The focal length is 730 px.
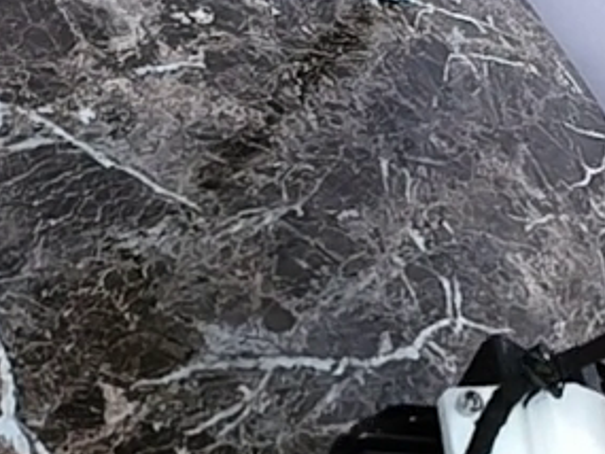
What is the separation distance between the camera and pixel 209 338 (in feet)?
0.907

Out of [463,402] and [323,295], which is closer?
[463,402]

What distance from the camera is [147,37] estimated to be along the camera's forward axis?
0.344 metres

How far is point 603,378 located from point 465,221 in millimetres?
192

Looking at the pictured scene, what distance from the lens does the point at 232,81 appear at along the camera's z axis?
36.2 cm

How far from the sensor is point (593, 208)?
0.543 metres

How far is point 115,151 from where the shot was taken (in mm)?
296

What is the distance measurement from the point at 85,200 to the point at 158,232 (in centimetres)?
3.2

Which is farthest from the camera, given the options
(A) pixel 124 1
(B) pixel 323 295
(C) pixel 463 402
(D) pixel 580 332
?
(D) pixel 580 332

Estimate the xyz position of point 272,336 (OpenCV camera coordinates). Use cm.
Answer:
(-1.2, 4.5, 29.5)

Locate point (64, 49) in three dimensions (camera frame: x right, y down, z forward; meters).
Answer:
(-0.105, -0.081, 0.308)

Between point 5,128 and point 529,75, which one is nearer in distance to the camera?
point 5,128

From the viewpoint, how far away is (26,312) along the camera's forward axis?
9.34 inches

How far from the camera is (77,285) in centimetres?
25.5

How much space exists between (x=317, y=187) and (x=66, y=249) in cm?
13.9

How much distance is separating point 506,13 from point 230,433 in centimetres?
51.7

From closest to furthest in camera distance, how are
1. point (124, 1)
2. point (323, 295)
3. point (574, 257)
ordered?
point (323, 295) → point (124, 1) → point (574, 257)

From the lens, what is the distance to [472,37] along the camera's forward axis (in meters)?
0.564

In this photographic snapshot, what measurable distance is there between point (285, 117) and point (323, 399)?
5.86 inches

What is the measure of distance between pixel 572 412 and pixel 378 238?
18.5 centimetres

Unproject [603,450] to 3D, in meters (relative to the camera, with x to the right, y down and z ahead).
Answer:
(0.089, 0.063, 0.194)

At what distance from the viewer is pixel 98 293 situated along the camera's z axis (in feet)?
0.846

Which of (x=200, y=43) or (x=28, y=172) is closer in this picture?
(x=28, y=172)
